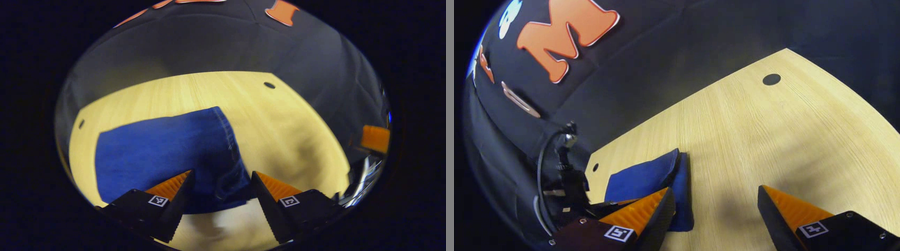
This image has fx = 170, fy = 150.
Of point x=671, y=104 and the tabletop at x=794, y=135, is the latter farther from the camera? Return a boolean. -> False
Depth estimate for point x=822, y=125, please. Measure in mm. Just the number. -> 229
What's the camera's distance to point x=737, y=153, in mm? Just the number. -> 330
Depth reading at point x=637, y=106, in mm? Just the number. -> 654
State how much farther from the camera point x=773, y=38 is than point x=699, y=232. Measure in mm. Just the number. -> 148
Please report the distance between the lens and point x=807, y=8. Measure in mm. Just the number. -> 279
